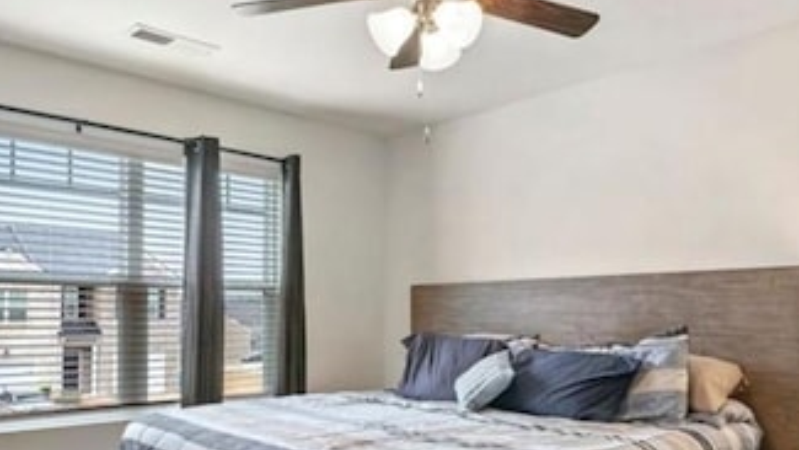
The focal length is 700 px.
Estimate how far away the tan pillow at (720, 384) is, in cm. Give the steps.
Endpoints: (708, 356), (708, 414)
Real size ≈ 26.9 cm
Apparent size = 414 - 356 = 58 px
Distance = focal length * real size / apparent size = 700 * 26.9 / 58 = 324.7 cm
